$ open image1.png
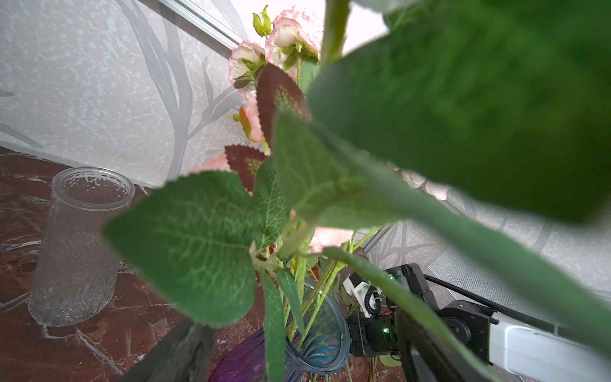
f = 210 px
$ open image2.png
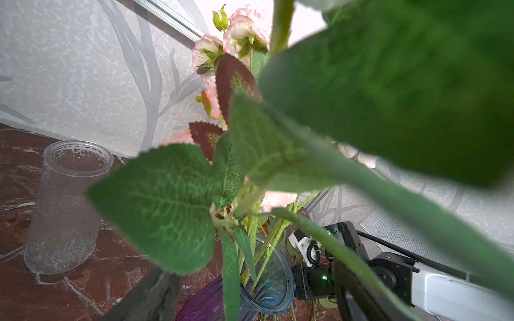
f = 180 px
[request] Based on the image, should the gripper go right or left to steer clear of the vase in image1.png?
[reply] right
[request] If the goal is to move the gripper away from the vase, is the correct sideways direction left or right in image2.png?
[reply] right
